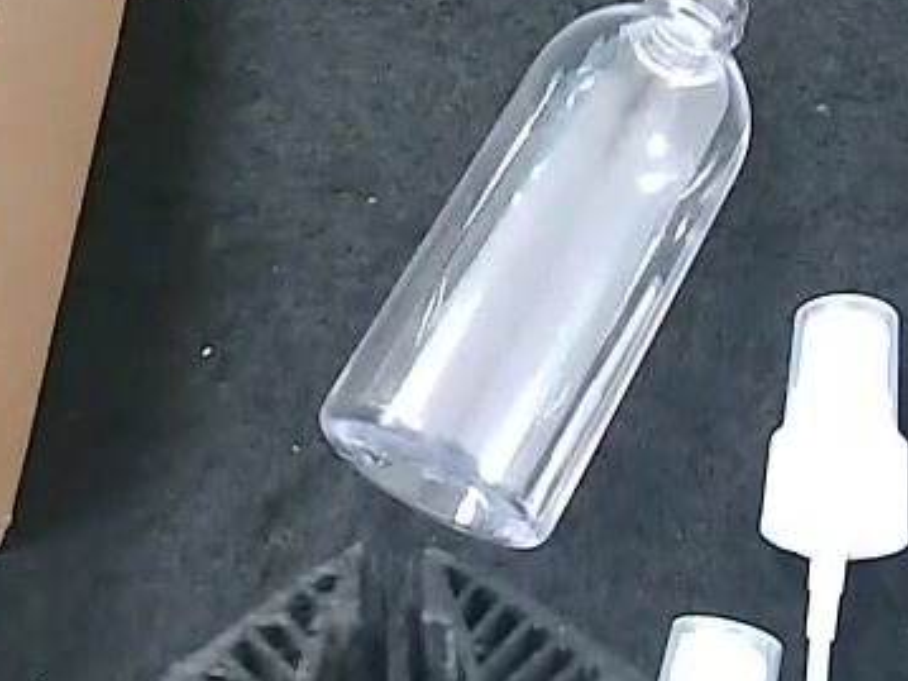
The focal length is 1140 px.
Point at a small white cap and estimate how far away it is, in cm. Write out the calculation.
Position in the image: (838, 449)
Edges: (780, 427), (896, 427)
Apparent size = 896 - 780 = 116 px
Real size ≈ 1.9 cm
Depth = focal length × real size / apparent size = 1140 × 1.9 / 116 = 18.7 cm
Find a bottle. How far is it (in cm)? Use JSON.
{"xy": [474, 403], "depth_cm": 17.8}
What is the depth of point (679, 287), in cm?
21.6
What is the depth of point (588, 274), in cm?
18.9
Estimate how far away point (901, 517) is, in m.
0.18
